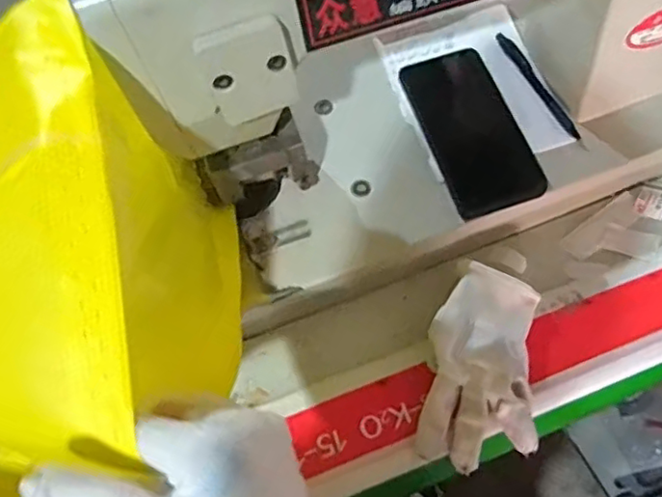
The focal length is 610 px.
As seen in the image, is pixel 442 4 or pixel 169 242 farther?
pixel 169 242

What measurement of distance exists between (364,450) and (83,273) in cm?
27.8

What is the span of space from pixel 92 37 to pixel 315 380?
0.989ft

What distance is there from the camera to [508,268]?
20.99 inches

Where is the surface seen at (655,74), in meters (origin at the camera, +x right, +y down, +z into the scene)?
(0.279, -0.149, 0.508)

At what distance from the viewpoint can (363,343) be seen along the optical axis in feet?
1.710

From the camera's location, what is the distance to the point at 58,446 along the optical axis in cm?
27.8

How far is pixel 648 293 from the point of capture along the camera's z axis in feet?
1.649

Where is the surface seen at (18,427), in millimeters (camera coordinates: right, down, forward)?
(-137, 79, 282)

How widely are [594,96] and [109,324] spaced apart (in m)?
0.424

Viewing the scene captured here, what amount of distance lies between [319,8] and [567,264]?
1.035 ft

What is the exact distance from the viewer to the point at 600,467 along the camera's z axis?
1.103 meters

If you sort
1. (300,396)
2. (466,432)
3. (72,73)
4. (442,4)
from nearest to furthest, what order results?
(72,73)
(442,4)
(466,432)
(300,396)

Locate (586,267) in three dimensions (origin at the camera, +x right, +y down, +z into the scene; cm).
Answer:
(22.6, 1.7, 52.4)

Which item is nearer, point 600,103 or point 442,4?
point 442,4

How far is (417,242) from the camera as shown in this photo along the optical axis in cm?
49.8

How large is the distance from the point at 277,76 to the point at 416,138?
0.198 meters

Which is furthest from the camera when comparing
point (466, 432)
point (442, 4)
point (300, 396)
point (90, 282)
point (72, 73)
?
point (300, 396)

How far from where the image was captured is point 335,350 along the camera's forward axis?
52.1 centimetres

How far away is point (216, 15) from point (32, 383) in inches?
8.09

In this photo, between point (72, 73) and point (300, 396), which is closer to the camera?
point (72, 73)

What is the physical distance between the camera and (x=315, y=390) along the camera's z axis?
1.654 ft

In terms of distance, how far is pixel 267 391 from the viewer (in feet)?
1.669
